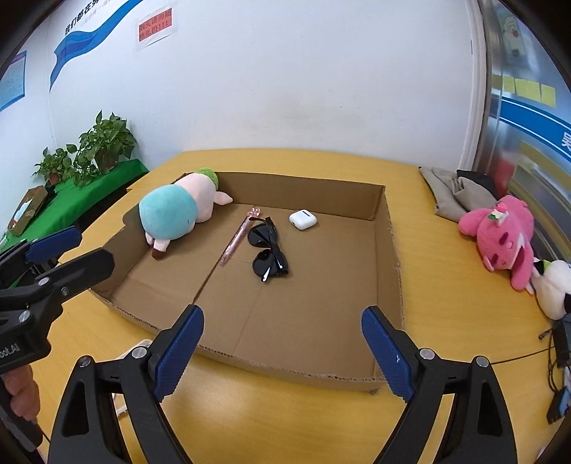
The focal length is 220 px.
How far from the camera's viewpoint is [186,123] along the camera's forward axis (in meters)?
0.831

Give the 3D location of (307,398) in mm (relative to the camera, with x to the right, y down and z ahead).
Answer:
(27, 166, 197)

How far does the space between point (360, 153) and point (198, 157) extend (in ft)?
2.183

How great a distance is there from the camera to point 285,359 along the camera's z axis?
0.753ft

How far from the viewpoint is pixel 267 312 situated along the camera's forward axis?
0.280m

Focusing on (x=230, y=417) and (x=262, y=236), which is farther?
(x=262, y=236)

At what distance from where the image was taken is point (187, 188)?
367mm

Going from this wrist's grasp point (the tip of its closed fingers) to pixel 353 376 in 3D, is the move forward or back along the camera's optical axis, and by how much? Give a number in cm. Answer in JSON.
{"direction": "forward", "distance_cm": 7.8}

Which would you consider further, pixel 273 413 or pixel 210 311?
pixel 210 311

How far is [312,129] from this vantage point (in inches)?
29.89

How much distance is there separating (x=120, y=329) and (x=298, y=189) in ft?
1.337

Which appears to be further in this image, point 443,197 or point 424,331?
point 443,197

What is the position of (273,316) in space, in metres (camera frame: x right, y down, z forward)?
(-0.012, 0.091, 0.275)

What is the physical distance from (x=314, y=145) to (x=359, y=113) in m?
0.224

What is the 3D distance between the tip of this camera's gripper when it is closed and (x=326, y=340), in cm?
14.9

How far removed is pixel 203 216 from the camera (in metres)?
0.410

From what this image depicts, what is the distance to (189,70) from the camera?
64.9 cm

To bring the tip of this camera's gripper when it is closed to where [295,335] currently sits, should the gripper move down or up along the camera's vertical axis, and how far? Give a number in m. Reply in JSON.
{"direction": "down", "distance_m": 0.073}

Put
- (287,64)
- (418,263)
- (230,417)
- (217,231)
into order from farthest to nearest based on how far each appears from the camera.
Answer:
(287,64)
(217,231)
(418,263)
(230,417)

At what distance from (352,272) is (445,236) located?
0.274 meters

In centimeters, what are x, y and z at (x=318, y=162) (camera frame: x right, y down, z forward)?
(12.1, -28.5, 70.1)

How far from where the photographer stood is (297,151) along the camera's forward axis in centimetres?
79.8

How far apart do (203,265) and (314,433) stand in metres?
0.295

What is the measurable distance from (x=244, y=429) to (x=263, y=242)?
0.287 meters

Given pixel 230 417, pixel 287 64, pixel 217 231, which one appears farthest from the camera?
pixel 287 64

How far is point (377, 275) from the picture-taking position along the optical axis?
1.042 feet

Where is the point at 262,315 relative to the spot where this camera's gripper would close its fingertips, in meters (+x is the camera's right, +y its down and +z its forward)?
(-0.028, 0.053, 0.147)
